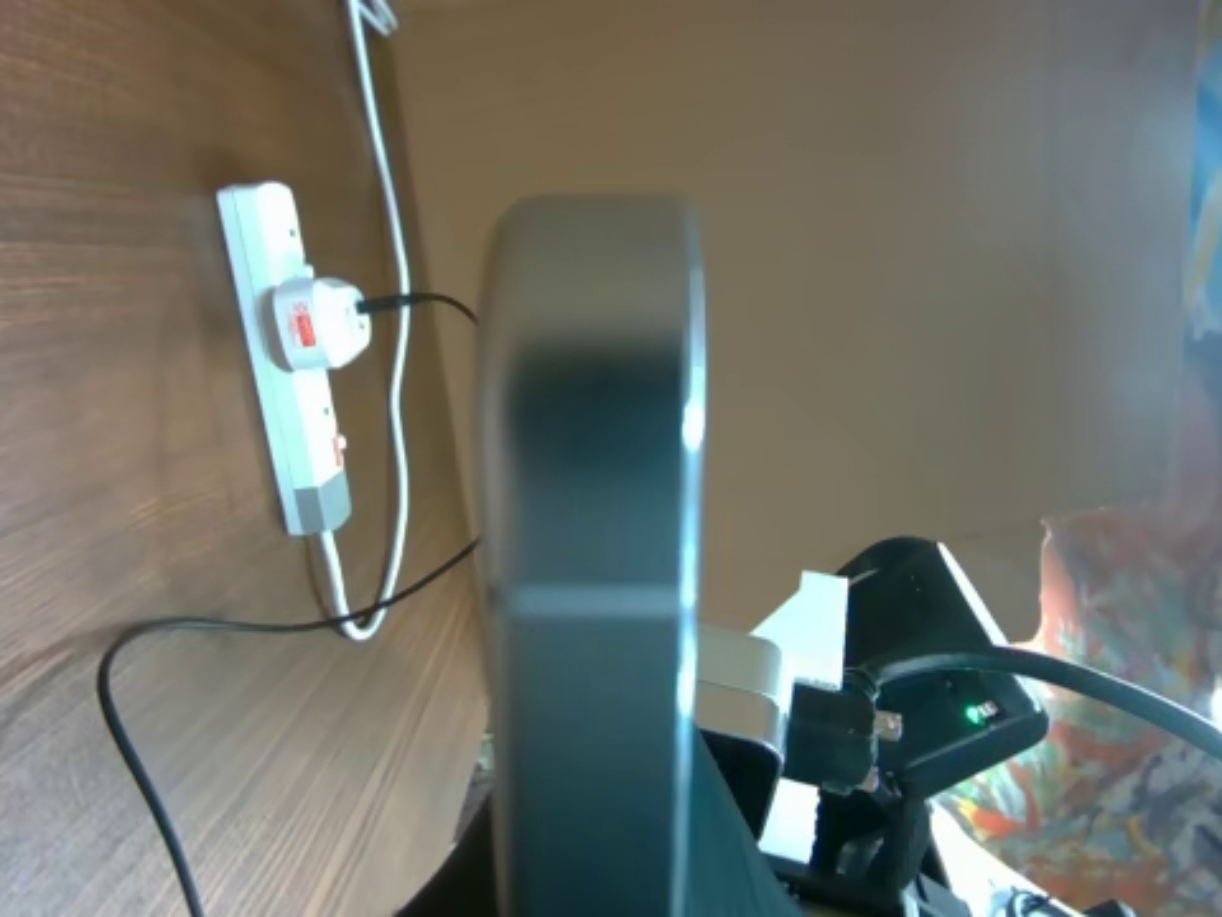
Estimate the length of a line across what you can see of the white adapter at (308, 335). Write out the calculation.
Real span ≈ 20.1 cm
Opposite edges: (276, 185), (347, 518)
Span in the image = √((347 − 276)² + (518 − 185)²) = 340 px
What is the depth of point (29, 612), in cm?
28.7
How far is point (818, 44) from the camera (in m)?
0.778
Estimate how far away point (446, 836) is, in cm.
73.2
